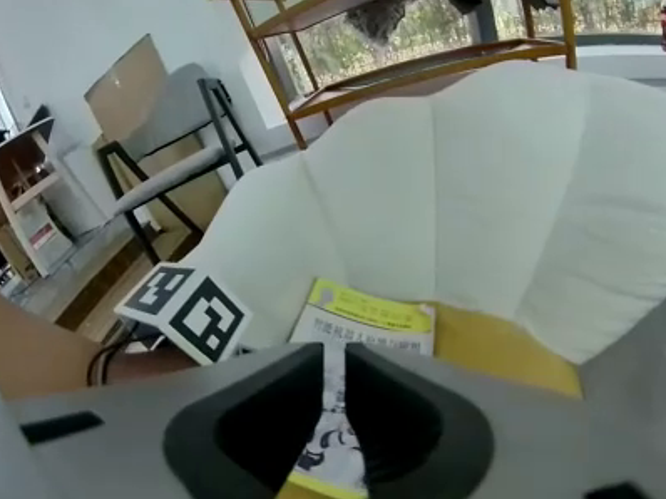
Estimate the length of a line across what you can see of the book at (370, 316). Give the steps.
Physical size ≈ 19.0 cm
Endpoints: (301, 309), (434, 324)
Apparent size = √((434 - 301)² + (324 - 309)²) = 134 px
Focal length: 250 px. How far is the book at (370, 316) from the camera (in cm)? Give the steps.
Distance = focal length · physical size / apparent size = 250 · 19.0 / 134 = 35.4 cm
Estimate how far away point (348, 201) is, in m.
0.41
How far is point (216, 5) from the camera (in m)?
0.72
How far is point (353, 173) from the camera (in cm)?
41.2
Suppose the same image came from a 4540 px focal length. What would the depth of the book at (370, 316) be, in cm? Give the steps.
Distance = focal length · physical size / apparent size = 4540 · 19.0 / 134 = 643.7 cm
